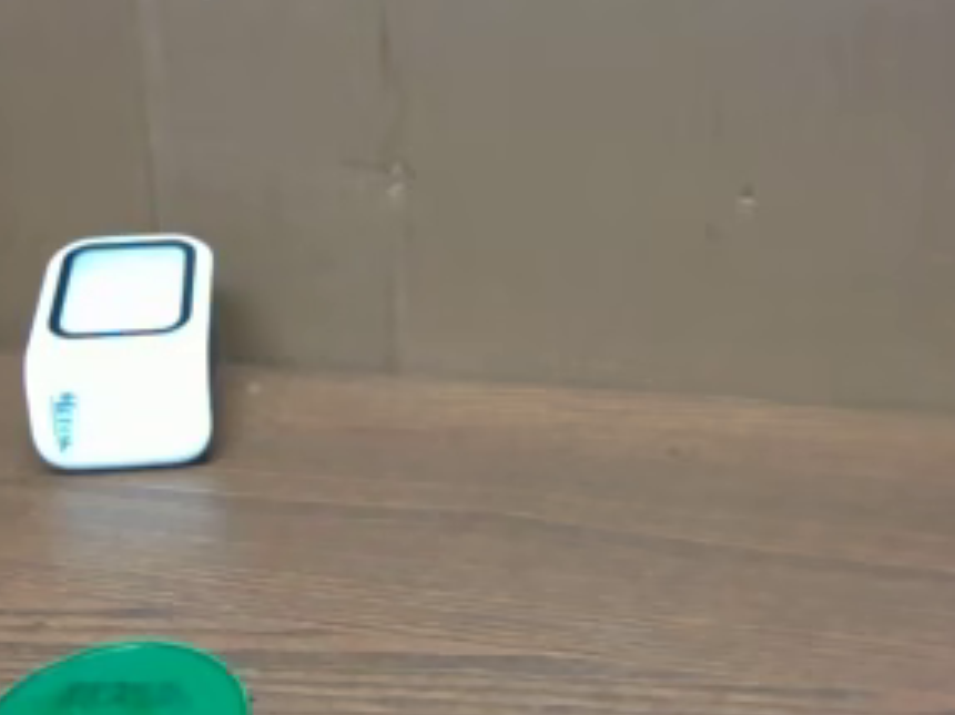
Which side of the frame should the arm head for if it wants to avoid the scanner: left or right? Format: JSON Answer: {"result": "right"}
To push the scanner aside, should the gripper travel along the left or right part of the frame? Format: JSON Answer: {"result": "left"}
